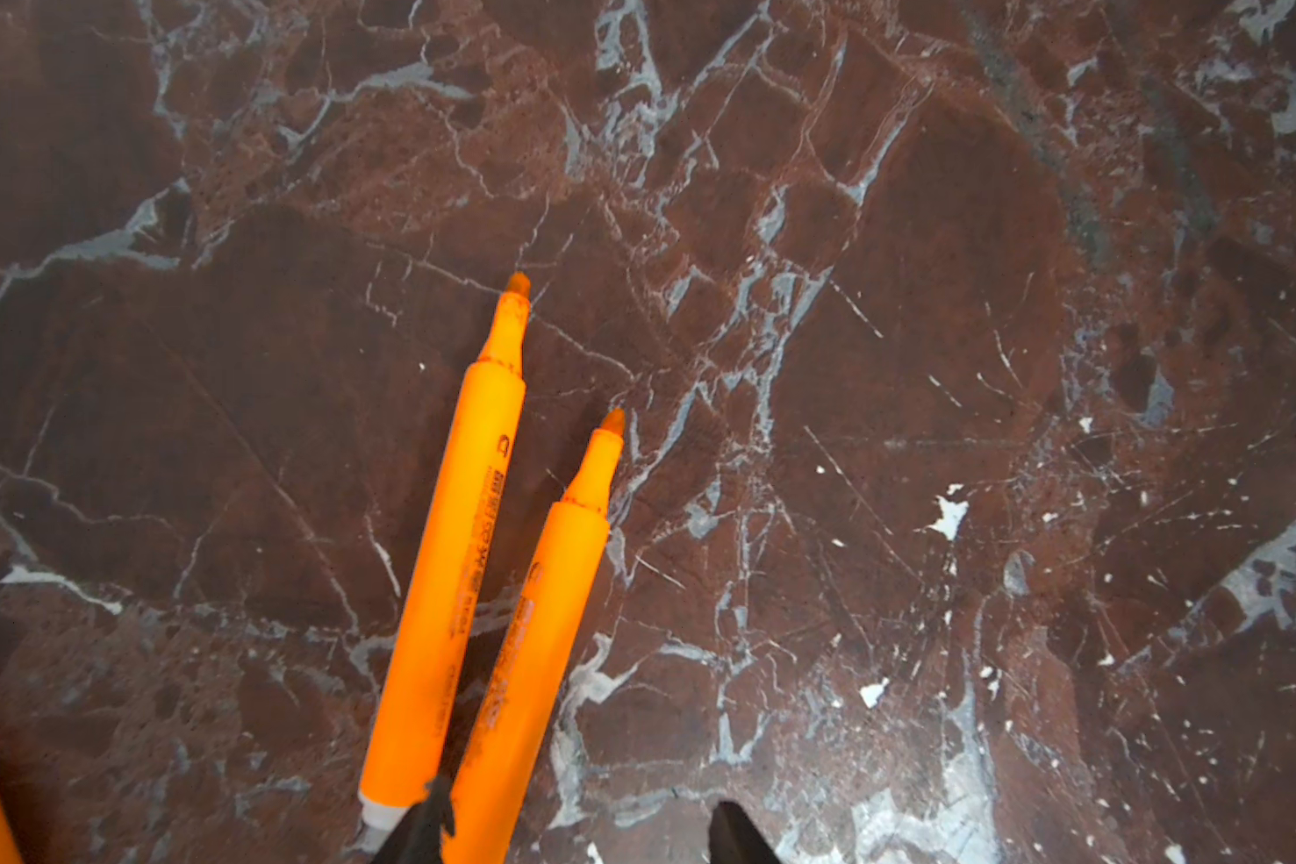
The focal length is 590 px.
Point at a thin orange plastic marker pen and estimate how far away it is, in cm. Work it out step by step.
Pixel: (418, 690)
Edges: (420, 545), (485, 560)
Size in the image = √((485 - 420)² + (560 - 545)²) = 67 px
True size ≈ 1.5 cm
Depth = focal length × true size / size in the image = 590 × 1.5 / 67 = 13.2 cm
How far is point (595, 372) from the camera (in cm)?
15.6
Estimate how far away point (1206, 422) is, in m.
0.173
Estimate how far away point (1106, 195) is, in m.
0.182
